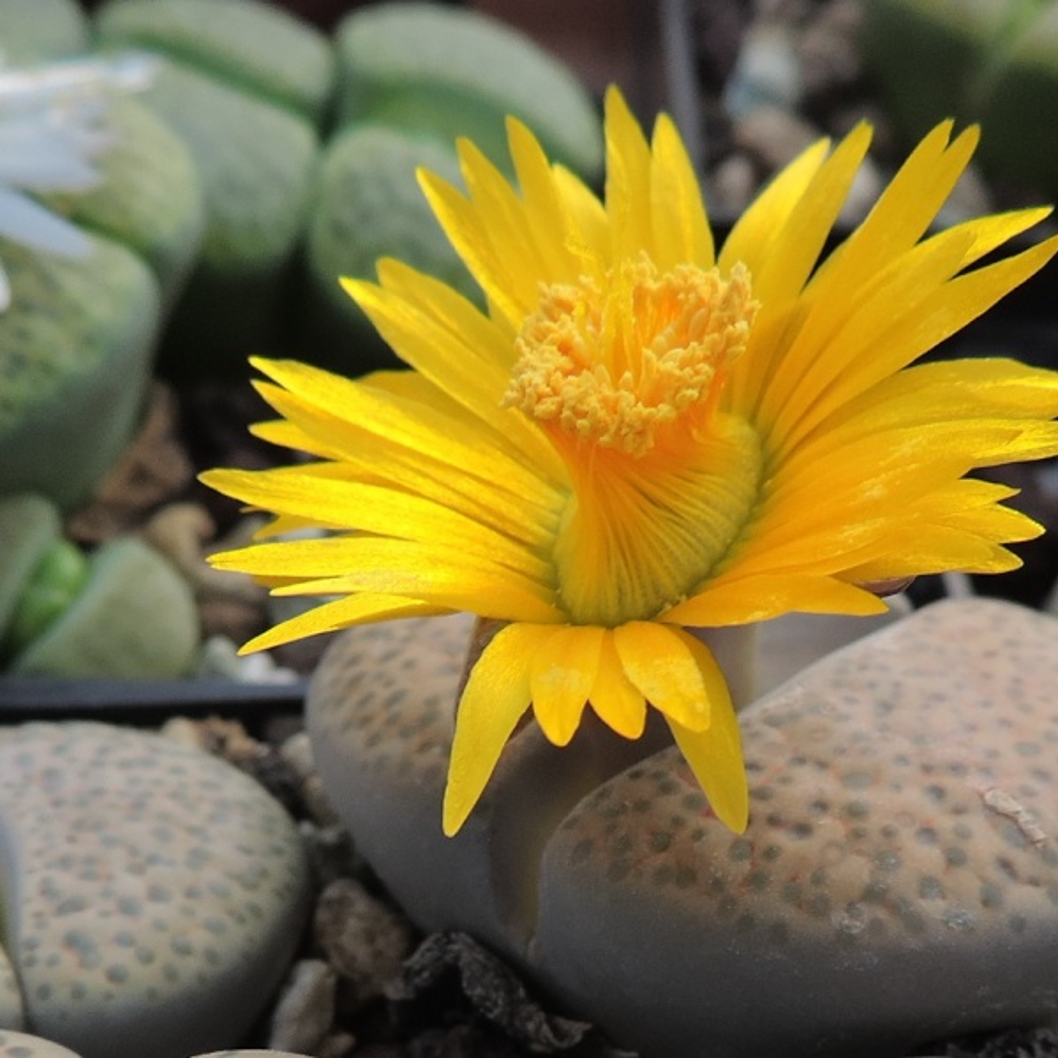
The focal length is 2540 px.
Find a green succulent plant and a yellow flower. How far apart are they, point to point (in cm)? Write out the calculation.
Green succulent plant: pixel (367, 235), depth ≈ 13.8 cm
Yellow flower: pixel (656, 431), depth ≈ 9.2 cm
Offset in the image plane ≈ 2.1 cm
Depth offset = 13.8 - 9.2 = 4.6 cm
Straight-line distance = sqrt(offset in the image plane^2 + depth offset^2) = sqrt(2.1^2 + 4.6^2) = 5.1 cm
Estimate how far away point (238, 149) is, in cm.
13.9
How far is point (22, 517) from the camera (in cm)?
12.4
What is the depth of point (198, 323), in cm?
14.1
